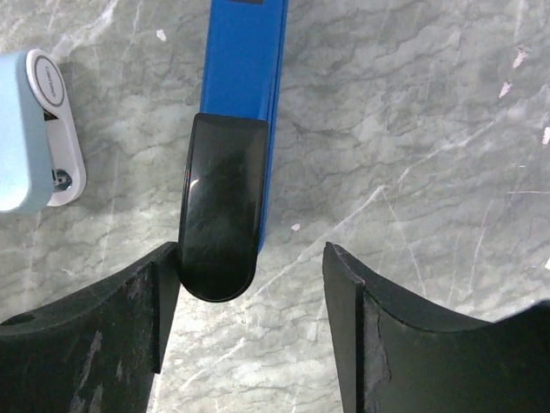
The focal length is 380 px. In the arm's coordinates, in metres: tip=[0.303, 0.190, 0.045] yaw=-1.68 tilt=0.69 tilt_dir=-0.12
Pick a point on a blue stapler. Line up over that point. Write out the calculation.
Blue stapler: pixel (28, 169)
Where the gripper would land: (252, 254)
Error right in the picture ≈ -0.083 m
Error up in the picture ≈ 0.034 m
Picture right, in the arm's axes = (cos(yaw), sin(yaw)) = (cos(-1.68), sin(-1.68)) = (-0.109, -0.994)
Picture up, in the arm's axes = (-sin(yaw), cos(yaw)) = (0.994, -0.109)
Move = error right · picture right + error up · picture up = -0.083 · (-0.109, -0.994) + 0.034 · (0.994, -0.109) = (0.043, 0.079) m
Target = tip + move = (0.303, 0.190) + (0.043, 0.079) = (0.346, 0.269) m
Distance to move = √(0.043² + 0.079²) = 0.090 m
Lined up before the move (within 0.02 m)? 0.090 ≥ 0.02, so no
